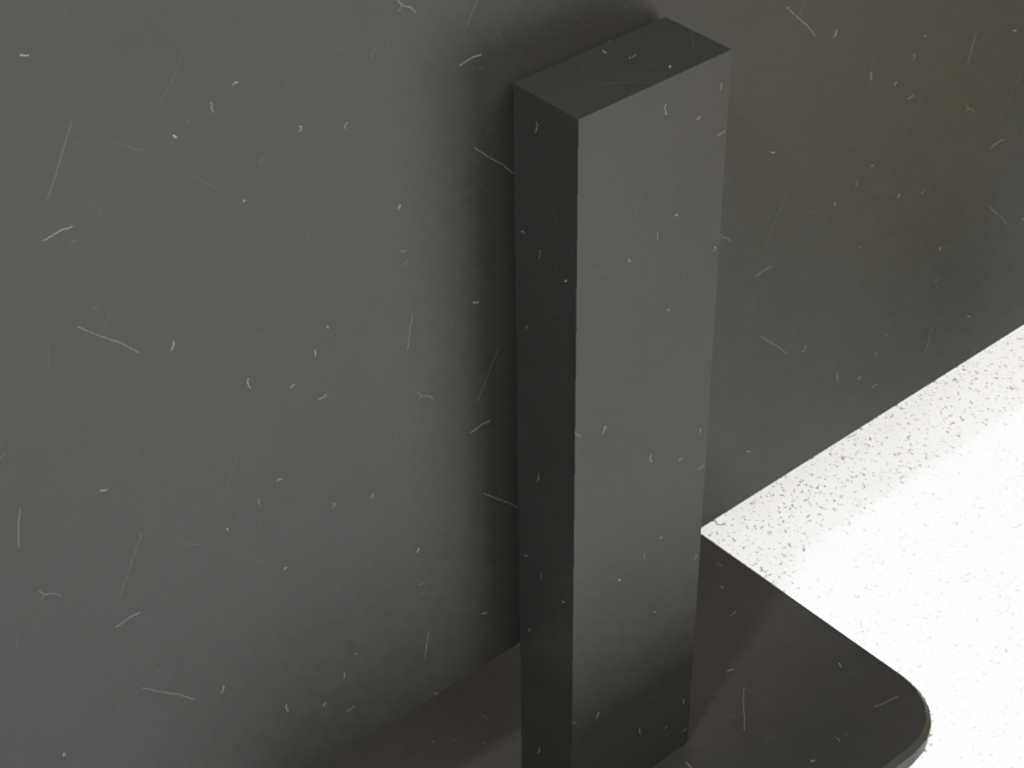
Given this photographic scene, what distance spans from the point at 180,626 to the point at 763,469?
244mm

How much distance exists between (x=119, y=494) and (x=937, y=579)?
38.6 centimetres

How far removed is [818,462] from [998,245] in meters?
0.14

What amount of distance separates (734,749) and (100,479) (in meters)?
0.29

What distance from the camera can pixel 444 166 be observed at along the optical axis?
0.51 metres

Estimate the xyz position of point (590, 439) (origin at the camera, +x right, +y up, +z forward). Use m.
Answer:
(0.022, -0.016, 0.560)

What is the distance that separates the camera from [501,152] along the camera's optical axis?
0.52 m

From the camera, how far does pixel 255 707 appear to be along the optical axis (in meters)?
0.56

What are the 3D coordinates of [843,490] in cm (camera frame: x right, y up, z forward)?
(13.6, -4.4, 80.5)

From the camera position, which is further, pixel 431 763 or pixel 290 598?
pixel 431 763

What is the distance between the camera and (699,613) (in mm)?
735

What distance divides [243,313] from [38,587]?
83mm

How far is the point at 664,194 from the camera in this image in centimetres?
52.9

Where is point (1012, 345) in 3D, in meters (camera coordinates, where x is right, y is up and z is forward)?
(0.225, 0.017, 0.882)

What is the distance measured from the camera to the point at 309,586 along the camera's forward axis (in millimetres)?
549

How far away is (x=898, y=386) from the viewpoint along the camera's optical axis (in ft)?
2.37

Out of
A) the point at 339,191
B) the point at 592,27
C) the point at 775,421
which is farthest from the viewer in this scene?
the point at 775,421

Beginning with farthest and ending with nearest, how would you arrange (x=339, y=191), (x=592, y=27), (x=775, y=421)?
(x=775, y=421) > (x=592, y=27) > (x=339, y=191)

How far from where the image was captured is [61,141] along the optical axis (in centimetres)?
42.2

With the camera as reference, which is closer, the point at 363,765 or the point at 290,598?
the point at 290,598

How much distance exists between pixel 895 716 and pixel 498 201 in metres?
0.27

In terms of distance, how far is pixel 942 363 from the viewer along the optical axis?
2.419ft

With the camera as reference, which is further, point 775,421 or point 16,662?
point 775,421
